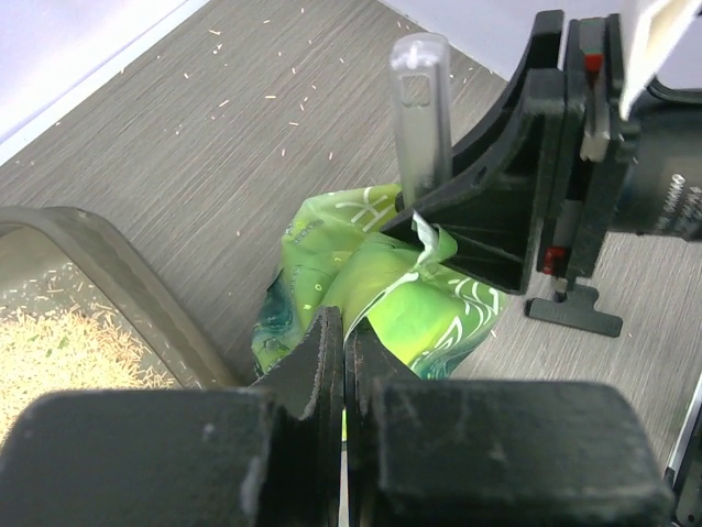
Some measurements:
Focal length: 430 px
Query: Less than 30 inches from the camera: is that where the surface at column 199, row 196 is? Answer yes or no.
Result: Yes
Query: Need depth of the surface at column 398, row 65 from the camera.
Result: About 6.8 inches from the camera.
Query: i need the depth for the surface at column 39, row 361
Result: The camera is 14.5 inches from the surface at column 39, row 361.
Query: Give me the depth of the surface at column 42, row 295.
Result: I'd estimate 15.3 inches.
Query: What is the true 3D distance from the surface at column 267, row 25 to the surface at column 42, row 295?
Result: Somewhere around 15.6 inches.
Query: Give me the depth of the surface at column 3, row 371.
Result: That's 14.2 inches.
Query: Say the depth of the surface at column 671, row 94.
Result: 5.9 inches or so.
